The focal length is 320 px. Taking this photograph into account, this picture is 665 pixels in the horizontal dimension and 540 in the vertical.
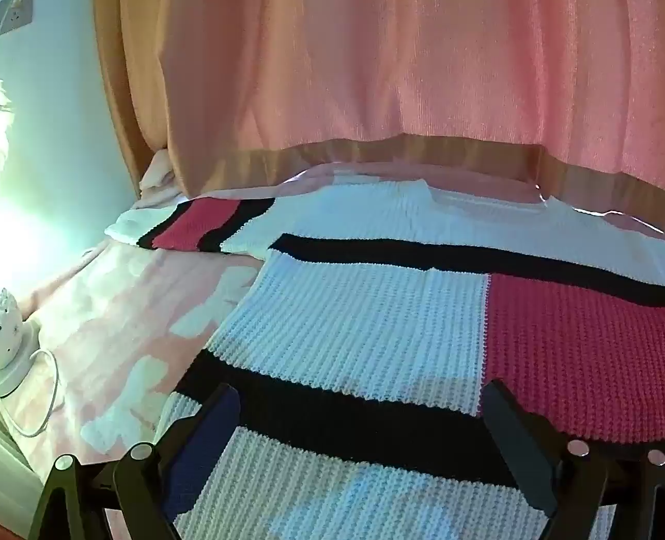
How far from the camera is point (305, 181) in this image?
536 millimetres

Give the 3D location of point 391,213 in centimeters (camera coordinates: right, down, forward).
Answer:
(7.7, -7.5, 40.8)

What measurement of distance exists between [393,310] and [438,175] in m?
0.313

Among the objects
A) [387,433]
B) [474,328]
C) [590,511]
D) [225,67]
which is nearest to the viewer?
[590,511]

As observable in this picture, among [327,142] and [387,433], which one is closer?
[387,433]

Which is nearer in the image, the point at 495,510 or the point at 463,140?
the point at 495,510

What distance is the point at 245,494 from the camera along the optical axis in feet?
0.530

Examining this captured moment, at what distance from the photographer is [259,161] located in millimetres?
525

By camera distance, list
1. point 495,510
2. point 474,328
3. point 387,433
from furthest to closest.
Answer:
point 474,328
point 387,433
point 495,510

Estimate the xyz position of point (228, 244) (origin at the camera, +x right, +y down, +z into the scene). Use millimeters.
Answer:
(-133, -34, 392)

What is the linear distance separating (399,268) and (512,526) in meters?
0.255

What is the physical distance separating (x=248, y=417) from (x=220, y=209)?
355 mm

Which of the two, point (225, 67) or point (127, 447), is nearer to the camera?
point (127, 447)

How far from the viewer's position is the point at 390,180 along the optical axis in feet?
1.651

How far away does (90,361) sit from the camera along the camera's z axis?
0.898 feet

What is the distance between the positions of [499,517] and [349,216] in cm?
36.7

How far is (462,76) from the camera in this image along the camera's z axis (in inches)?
15.08

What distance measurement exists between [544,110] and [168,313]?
0.578 metres

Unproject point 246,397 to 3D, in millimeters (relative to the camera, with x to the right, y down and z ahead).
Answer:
(-67, 95, 222)

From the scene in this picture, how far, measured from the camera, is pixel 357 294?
0.969 feet

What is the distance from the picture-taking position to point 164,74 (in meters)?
0.347

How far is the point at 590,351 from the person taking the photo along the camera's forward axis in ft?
0.659

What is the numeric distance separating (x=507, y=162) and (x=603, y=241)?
0.678 feet
